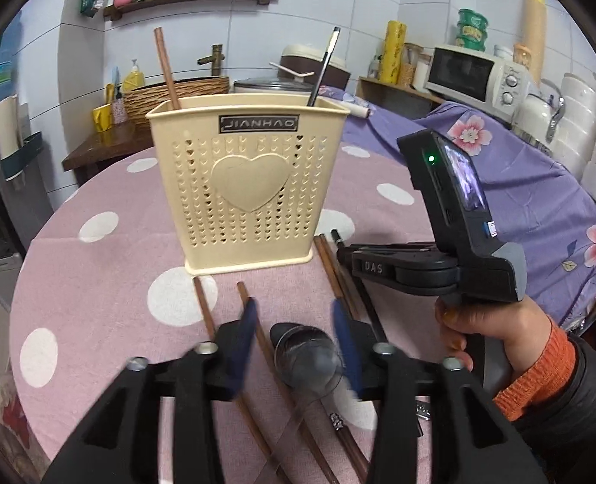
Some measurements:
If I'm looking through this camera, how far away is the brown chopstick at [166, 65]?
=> 13.9 cm
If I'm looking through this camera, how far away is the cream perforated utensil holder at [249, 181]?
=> 16.8 cm
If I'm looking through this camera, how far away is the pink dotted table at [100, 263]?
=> 20.6 cm
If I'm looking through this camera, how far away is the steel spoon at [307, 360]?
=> 15.3 cm
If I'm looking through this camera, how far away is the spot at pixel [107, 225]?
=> 25.4 cm
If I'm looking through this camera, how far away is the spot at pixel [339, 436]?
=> 12.5 cm
